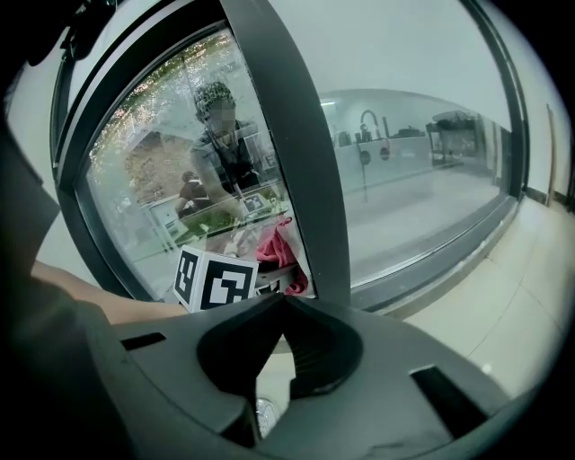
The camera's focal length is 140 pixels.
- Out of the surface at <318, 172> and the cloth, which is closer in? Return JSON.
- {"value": "surface at <318, 172>"}
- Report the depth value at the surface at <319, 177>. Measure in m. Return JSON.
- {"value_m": 0.145}
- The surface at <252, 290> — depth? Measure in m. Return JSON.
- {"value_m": 0.145}
